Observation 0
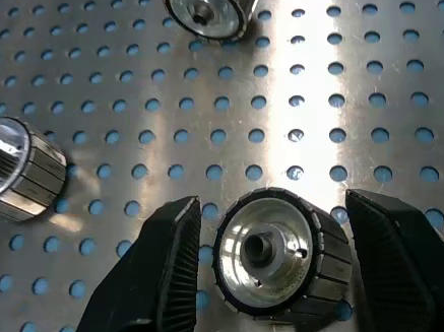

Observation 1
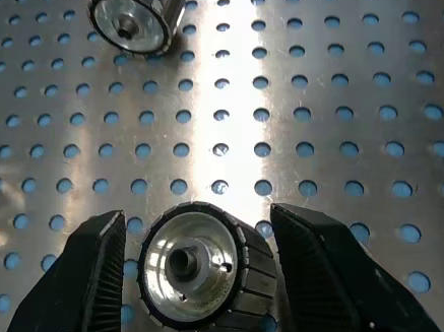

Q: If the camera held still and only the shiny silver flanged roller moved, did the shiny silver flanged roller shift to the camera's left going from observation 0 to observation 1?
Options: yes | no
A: yes
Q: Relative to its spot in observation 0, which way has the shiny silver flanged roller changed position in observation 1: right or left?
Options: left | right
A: left
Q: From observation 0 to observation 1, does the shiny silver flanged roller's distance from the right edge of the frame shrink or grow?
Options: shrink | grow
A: grow
